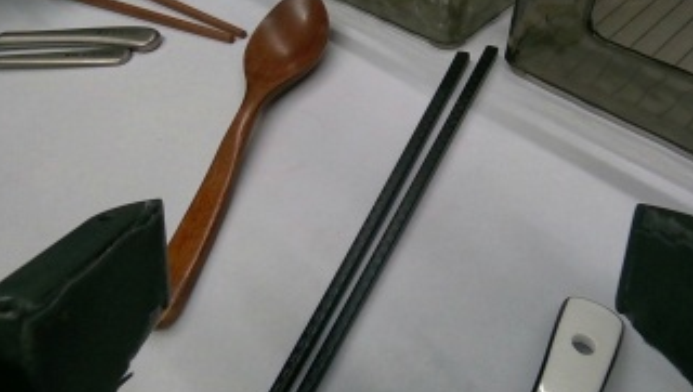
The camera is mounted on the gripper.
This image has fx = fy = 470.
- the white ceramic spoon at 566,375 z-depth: 127 mm.
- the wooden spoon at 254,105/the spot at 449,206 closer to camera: The spot at 449,206.
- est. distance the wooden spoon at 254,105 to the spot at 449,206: 97 mm.
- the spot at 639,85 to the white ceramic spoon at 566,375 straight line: 113 mm.
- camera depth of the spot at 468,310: 151 mm.
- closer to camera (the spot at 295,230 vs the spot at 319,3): The spot at 295,230.
